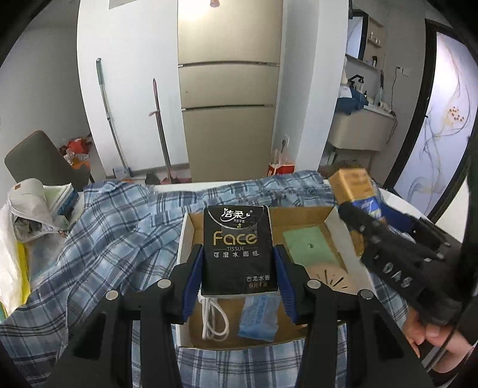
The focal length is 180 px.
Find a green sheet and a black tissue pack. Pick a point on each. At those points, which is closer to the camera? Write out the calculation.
Green sheet: at (307, 247), depth: about 26.2 cm
Black tissue pack: at (238, 266), depth: about 10.7 cm
Depths: 10.7 < 26.2
Answer: black tissue pack
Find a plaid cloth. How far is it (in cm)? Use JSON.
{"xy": [123, 243], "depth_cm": 23.7}
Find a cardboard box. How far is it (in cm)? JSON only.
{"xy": [284, 218], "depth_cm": 28.5}
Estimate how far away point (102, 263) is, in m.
0.202
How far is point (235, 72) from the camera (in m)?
0.760
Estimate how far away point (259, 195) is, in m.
0.331
